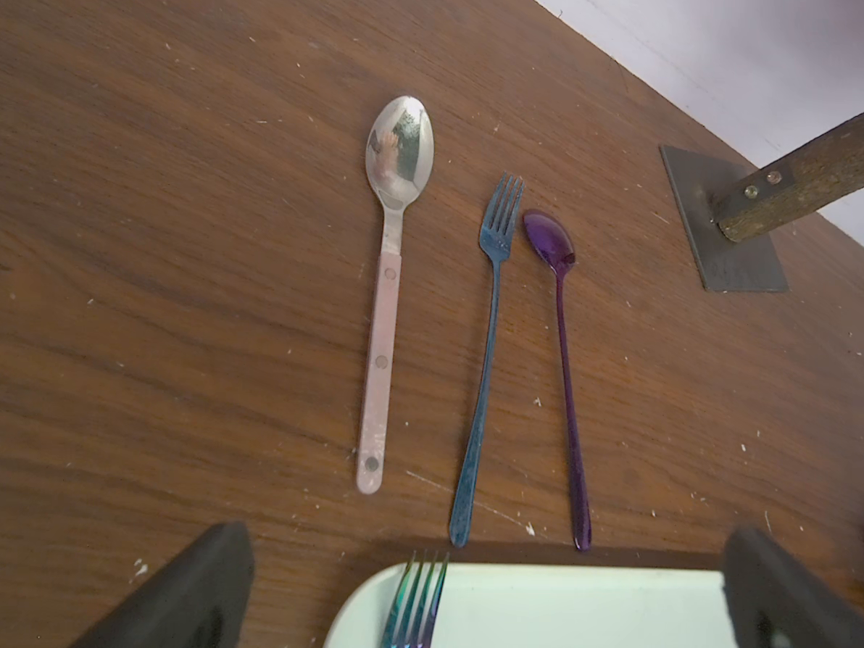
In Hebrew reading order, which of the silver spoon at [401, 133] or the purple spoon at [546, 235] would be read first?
the purple spoon
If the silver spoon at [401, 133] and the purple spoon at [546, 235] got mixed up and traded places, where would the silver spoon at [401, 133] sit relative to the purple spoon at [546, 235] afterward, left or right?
right
